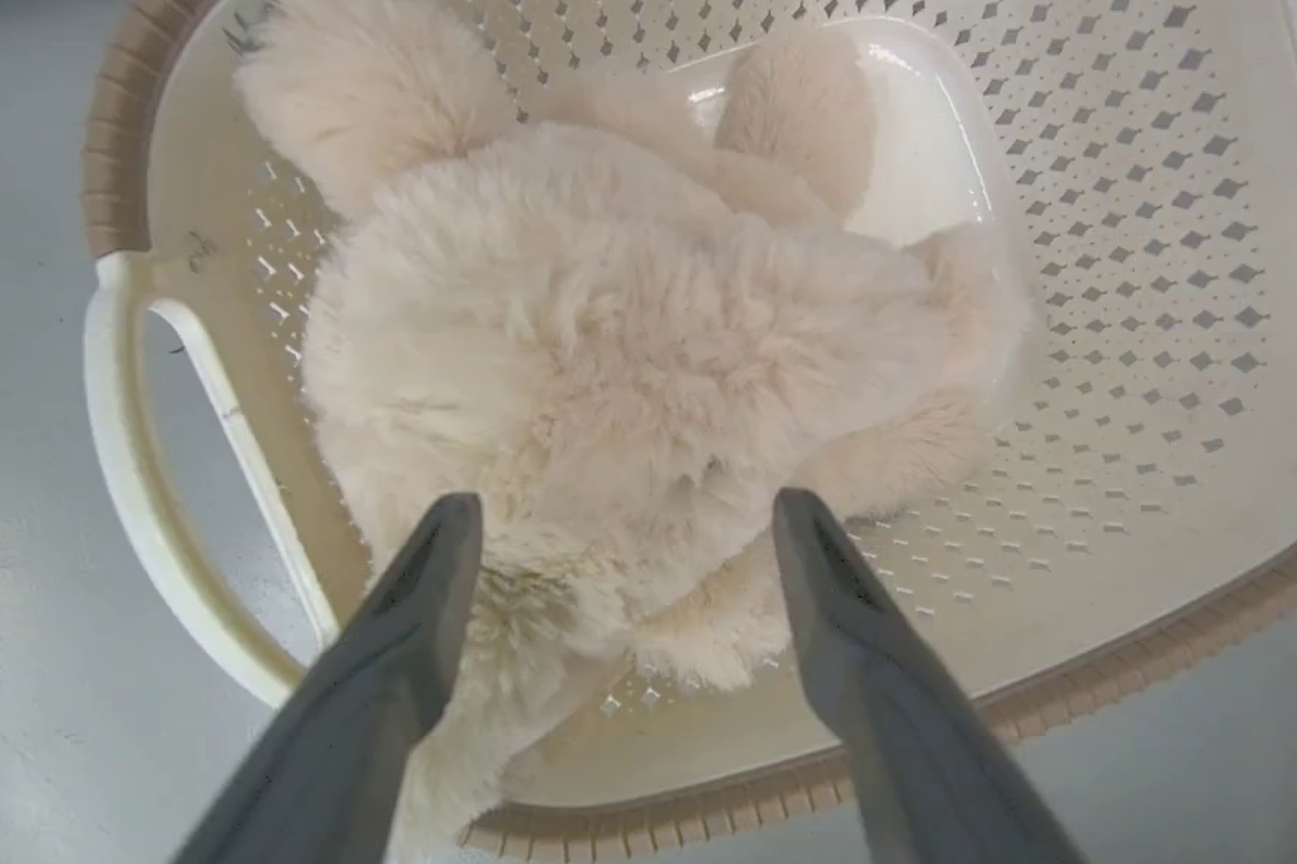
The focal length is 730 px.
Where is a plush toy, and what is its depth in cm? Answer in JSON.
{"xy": [616, 347], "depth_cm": 12.8}
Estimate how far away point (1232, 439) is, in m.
0.211
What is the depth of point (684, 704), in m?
0.221
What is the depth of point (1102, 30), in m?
0.223
